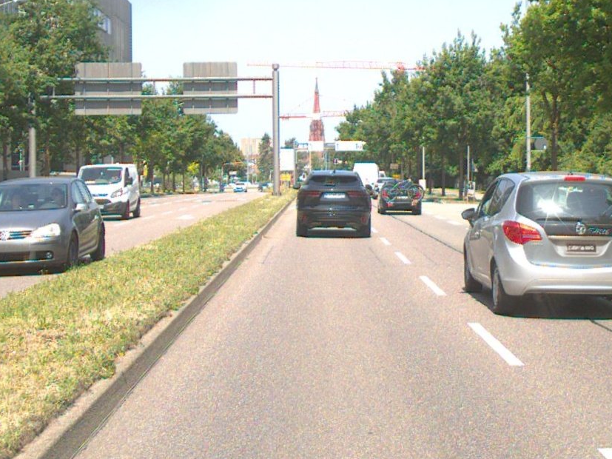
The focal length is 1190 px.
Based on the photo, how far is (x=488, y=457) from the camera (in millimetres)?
6683

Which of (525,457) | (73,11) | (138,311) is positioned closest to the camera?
(525,457)

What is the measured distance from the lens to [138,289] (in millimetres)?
13394

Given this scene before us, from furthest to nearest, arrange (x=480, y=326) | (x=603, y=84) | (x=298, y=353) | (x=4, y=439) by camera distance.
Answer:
(x=603, y=84)
(x=480, y=326)
(x=298, y=353)
(x=4, y=439)

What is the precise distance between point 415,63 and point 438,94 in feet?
11.8

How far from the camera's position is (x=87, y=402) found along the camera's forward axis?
7.29 m

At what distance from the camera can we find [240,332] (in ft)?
38.9

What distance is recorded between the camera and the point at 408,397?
332 inches

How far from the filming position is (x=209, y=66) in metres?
72.9

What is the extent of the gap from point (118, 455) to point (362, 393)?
2.26 m

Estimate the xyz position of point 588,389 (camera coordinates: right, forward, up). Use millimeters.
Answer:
(2049, 8637, -1105)

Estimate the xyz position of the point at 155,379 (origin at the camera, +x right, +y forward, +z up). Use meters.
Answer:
(-1.14, 9.14, -1.08)

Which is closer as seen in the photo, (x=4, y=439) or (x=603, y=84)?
(x=4, y=439)

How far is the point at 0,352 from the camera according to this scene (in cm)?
885

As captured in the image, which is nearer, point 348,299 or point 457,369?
point 457,369

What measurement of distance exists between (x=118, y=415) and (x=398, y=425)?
178cm

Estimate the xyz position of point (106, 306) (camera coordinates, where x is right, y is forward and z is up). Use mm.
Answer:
(-1924, 11660, -700)

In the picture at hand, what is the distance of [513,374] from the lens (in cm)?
945

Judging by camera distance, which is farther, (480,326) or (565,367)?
(480,326)

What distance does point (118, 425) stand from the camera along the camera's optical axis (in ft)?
24.3

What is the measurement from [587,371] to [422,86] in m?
65.6

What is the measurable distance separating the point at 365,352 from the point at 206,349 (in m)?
1.41

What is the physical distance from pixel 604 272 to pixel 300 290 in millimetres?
4818
